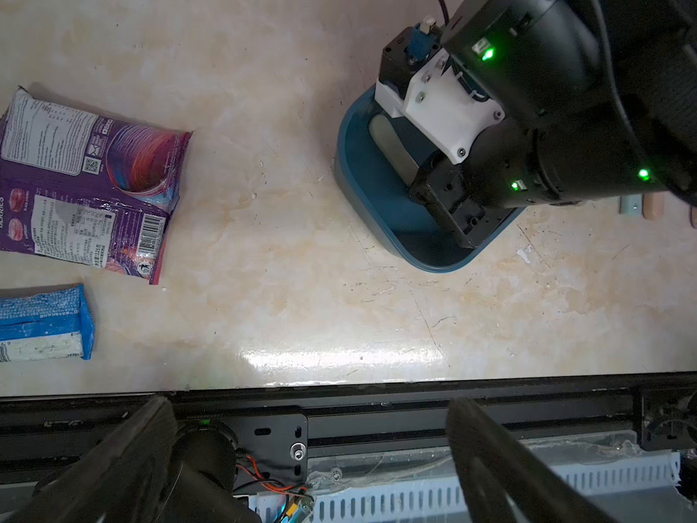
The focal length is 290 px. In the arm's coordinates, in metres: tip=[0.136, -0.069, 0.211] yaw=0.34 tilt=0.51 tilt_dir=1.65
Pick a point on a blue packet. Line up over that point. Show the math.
Blue packet: pixel (40, 325)
Going straight down, the gripper lands at: (278, 312)
Offset right in the picture ~ -0.202 m
Offset up in the picture ~ -0.002 m
Picture right, in the arm's axes = (cos(yaw), sin(yaw)) = (cos(0.34), sin(0.34)) = (0.943, 0.333)
Picture up, in the arm's axes = (-sin(yaw), cos(yaw)) = (-0.333, 0.943)
Move = offset right * picture right + offset up * picture up = -0.202 * (0.943, 0.333) + (-0.002) * (-0.333, 0.943) = (-0.190, -0.069) m
Target = tip + move = (0.136, -0.069) + (-0.190, -0.069) = (-0.054, -0.138) m
Length of the move = sqrt((-0.190)**2 + (-0.069)**2) = 0.202 m
Lined up before the move (within 0.02 m)? 0.202 >= 0.02, so no
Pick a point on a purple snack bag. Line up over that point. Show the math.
Purple snack bag: pixel (72, 195)
Going straight down, the gripper lands at: (278, 312)
Offset right in the picture ~ -0.170 m
Offset up in the picture ~ 0.101 m
Picture right, in the arm's axes = (cos(yaw), sin(yaw)) = (cos(0.34), sin(0.34)) = (0.943, 0.333)
Picture up, in the arm's axes = (-sin(yaw), cos(yaw)) = (-0.333, 0.943)
Move = offset right * picture right + offset up * picture up = -0.170 * (0.943, 0.333) + 0.101 * (-0.333, 0.943) = (-0.194, 0.039) m
Target = tip + move = (0.136, -0.069) + (-0.194, 0.039) = (-0.058, -0.030) m
Length of the move = sqrt((-0.194)**2 + 0.039**2) = 0.198 m
Lined up before the move (within 0.02 m)? 0.198 >= 0.02, so no
